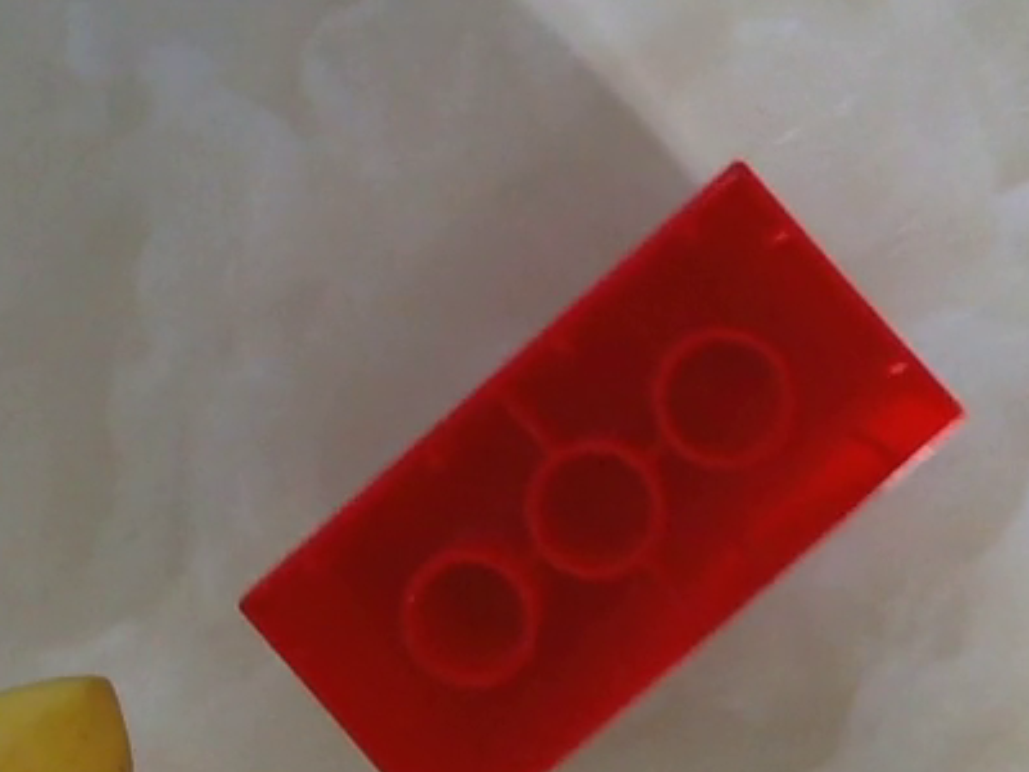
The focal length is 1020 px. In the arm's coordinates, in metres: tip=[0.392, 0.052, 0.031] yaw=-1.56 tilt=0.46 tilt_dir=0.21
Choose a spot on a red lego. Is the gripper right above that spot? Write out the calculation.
Red lego: pixel (600, 503)
Going straight down, the gripper lands at: (588, 720)
Gap right in the picture ≈ 0.001 m
Gap up in the picture ≈ 0.020 m
Picture right, in the arm's axes = (cos(yaw), sin(yaw)) = (cos(-1.56), sin(-1.56)) = (0.011, -1.000)
Picture up, in the arm's axes = (-sin(yaw), cos(yaw)) = (1.000, 0.011)
Move = gap right · picture right + gap up · picture up = 0.001 · (0.011, -1.000) + 0.020 · (1.000, 0.011) = (0.020, -0.001) m
Target = tip + move = (0.392, 0.052) + (0.020, -0.001) = (0.412, 0.051) m
Distance to move = √(0.020² + (-0.001)²) = 0.02002 m
Lined up (within 0.02 m)? 0.02002 ≥ 0.02, so no
